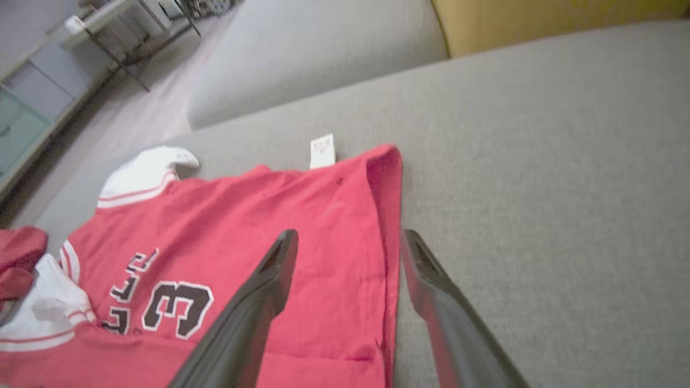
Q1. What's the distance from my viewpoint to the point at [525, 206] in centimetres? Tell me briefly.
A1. 18.3 centimetres, roughly.

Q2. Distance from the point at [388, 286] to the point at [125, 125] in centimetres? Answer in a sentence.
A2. My estimate is 209.2 centimetres.

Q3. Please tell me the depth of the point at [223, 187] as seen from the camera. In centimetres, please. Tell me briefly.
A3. Roughly 26.1 centimetres.

